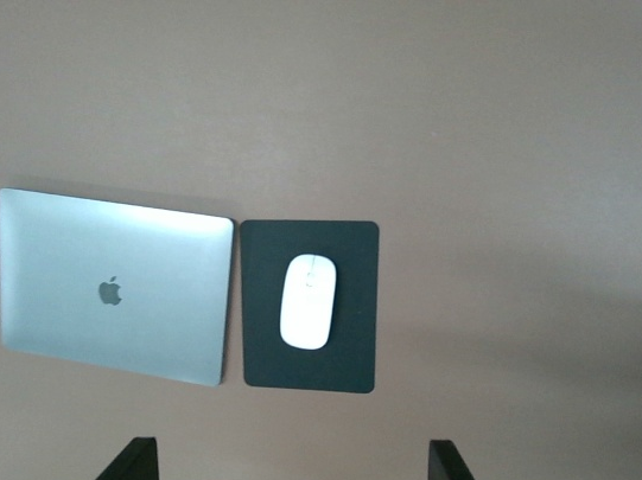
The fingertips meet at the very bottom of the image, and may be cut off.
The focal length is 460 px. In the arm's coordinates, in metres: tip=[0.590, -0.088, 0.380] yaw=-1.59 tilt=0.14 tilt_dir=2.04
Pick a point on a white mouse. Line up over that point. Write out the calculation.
White mouse: at (311, 273)
Going straight down, the gripper lands at: (352, 292)
Error right in the image ≈ -0.046 m
Error up in the image ≈ 0.026 m
Image right, in the arm's axes = (cos(yaw), sin(yaw)) = (cos(-1.59), sin(-1.59)) = (-0.019, -1.000)
Image up, in the arm's axes = (-sin(yaw), cos(yaw)) = (1.000, -0.019)
Move = error right × image right + error up × image up = -0.046 × (-0.019, -1.000) + 0.026 × (1.000, -0.019) = (0.027, 0.046) m
New position = tip + move = (0.590, -0.088) + (0.027, 0.046) = (0.617, -0.042) m
Length of the move = √(0.027² + 0.046²) = 0.053 m
Lined up before moving (within 0.02 m)? 0.053 ≥ 0.02, so no
